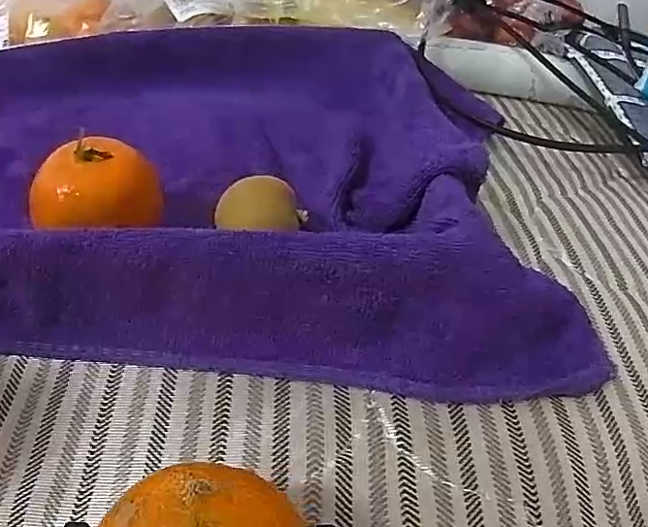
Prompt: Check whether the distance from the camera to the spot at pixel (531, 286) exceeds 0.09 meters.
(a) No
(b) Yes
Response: b

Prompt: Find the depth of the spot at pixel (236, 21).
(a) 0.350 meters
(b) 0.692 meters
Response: a

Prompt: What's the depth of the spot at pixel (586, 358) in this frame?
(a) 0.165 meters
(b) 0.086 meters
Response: a

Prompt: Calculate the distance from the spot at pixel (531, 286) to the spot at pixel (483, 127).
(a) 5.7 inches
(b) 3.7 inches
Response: a

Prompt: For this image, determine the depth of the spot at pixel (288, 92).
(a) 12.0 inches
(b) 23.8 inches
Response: a

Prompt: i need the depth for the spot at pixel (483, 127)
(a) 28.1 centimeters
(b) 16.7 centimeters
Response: a

